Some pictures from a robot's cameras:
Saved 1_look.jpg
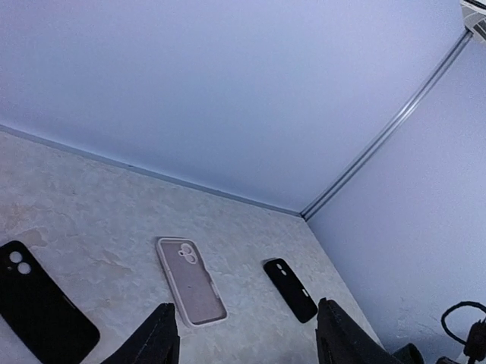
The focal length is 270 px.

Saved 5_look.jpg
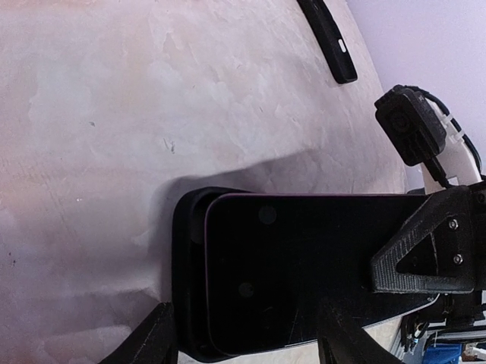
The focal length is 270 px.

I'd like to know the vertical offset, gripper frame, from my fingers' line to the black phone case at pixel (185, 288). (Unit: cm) up by 0.8 cm
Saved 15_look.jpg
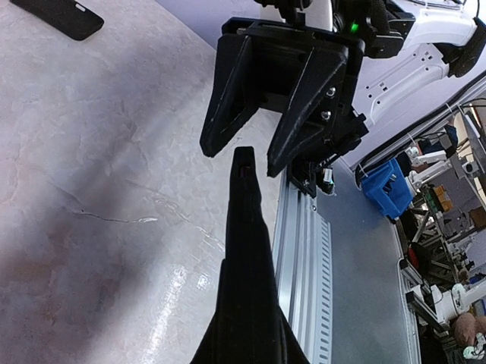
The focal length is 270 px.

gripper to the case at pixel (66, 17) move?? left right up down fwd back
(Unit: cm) left by 24.1 cm, up by 17.6 cm, forward by 27.3 cm
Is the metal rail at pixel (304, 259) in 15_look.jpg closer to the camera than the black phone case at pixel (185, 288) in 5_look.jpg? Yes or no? no
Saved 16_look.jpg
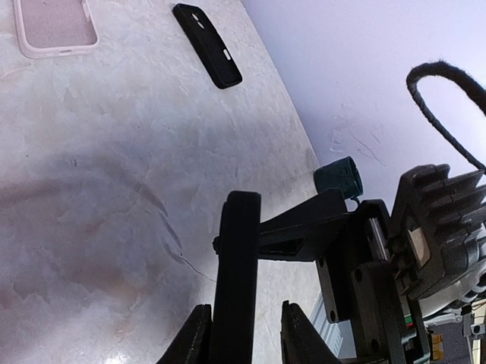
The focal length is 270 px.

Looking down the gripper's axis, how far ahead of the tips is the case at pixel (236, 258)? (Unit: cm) 0.6 cm
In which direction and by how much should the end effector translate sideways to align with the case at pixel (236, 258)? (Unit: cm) left by 0.4 cm
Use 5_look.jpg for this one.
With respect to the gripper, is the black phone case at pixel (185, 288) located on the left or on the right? left
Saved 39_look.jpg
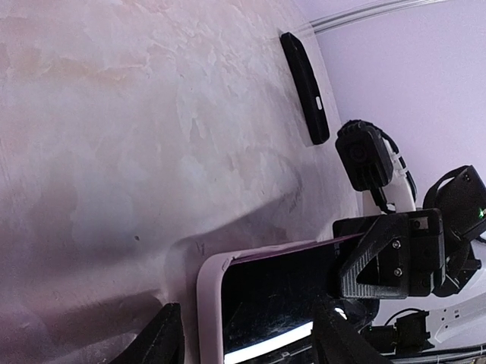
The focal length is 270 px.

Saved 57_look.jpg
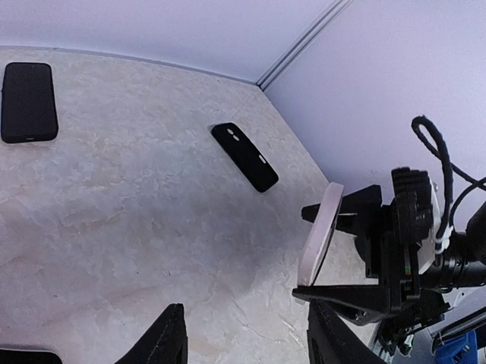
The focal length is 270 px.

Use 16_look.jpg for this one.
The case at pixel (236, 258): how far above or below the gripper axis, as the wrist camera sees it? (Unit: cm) up by 2.5 cm
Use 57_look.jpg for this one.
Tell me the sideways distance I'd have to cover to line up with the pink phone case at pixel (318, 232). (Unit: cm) right by 5.1 cm
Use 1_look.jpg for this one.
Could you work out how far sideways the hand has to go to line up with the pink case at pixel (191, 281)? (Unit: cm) left by 7.9 cm
